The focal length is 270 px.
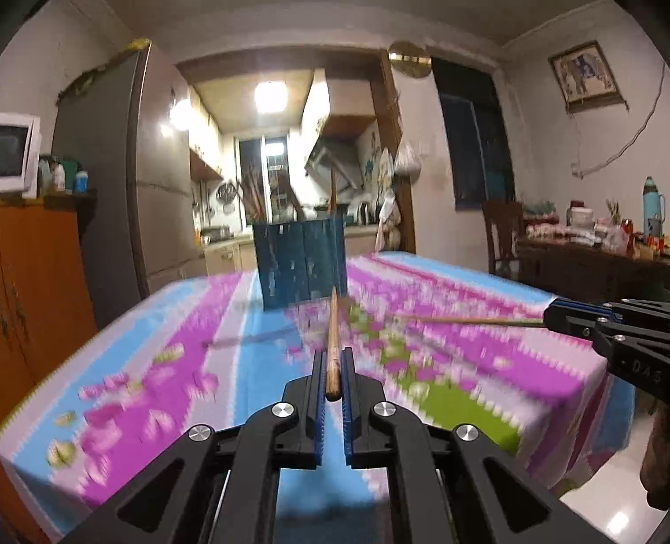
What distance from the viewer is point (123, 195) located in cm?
74.3

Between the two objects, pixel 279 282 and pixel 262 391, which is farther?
pixel 279 282

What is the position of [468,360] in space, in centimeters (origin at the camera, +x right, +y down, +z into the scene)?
(12.4, 8.0, 22.0)

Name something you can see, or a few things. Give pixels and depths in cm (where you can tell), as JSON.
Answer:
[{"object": "blue slotted utensil holder", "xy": [300, 264], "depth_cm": 41.8}, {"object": "thin dark twig", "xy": [244, 339], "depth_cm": 31.5}, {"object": "chair", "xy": [504, 237], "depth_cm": 180.7}, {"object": "wooden chopstick", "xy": [332, 333]}]

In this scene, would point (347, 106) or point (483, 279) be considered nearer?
point (483, 279)

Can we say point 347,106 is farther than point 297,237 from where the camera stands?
Yes

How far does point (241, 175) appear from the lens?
11.133ft

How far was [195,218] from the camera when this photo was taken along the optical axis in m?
2.998

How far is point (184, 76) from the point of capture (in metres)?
1.310

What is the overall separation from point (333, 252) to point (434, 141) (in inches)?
64.40

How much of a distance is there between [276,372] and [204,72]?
80.57 inches

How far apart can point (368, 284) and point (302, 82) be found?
102.70 inches

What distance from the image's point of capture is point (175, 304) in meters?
0.500

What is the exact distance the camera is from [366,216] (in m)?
2.203

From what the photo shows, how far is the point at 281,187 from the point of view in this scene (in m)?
3.611

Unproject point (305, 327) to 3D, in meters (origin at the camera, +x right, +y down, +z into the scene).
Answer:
(-0.037, 0.071, 0.342)

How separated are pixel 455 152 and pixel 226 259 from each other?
6.288ft

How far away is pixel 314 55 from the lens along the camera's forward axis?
1427 mm
